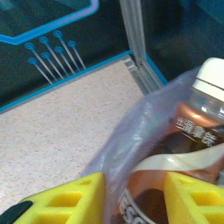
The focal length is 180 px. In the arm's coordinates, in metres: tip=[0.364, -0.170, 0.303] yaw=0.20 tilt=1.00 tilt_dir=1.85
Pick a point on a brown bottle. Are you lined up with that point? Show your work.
Brown bottle: pixel (201, 135)
Where the gripper would land if lowered straight down: (137, 184)
Offset right in the image ≈ 0.036 m
Offset up in the image ≈ 0.020 m
Image right, in the arm's axes = (cos(yaw), sin(yaw)) = (cos(0.20), sin(0.20)) = (0.980, 0.199)
Image up, in the arm's axes = (-sin(yaw), cos(yaw)) = (-0.199, 0.980)
Move = offset right × image right + offset up × image up = 0.036 × (0.980, 0.199) + 0.020 × (-0.199, 0.980) = (0.031, 0.027) m
New position = tip + move = (0.364, -0.170) + (0.031, 0.027) = (0.395, -0.143) m
Distance to move = √(0.031² + 0.027²) = 0.041 m
Lined up (within 0.02 m)? 0.041 ≥ 0.02, so no
